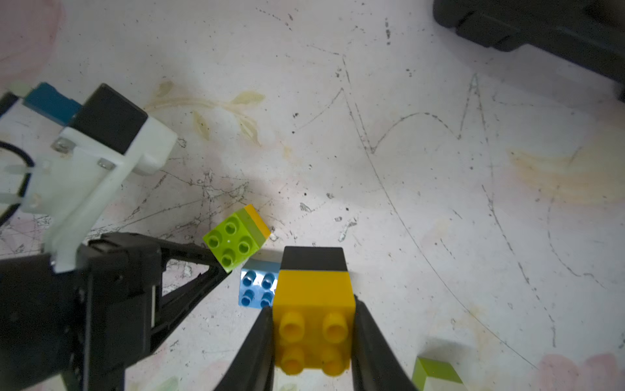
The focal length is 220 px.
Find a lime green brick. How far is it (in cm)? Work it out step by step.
Pixel: (233, 242)
Edge pixels: (222, 222), (248, 258)
Span in the image = sqrt((248 - 222)^2 + (258 - 222)^2) = 44 px
Real span: about 3.1 cm
Depth = focal length * real span / span in the image = 220 * 3.1 / 44 = 15.5 cm
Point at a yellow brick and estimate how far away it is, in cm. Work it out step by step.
Pixel: (313, 300)
Edge pixels: (273, 321), (352, 324)
Span in the image = sqrt((352 - 273)^2 + (324 - 321)^2) = 79 px
Real span: about 3.0 cm
Depth = focal length * real span / span in the image = 220 * 3.0 / 79 = 8.4 cm
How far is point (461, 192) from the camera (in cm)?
18.8
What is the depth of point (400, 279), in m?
0.198
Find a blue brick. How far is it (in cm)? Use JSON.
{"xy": [259, 272], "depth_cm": 18.4}
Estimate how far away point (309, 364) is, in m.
0.085
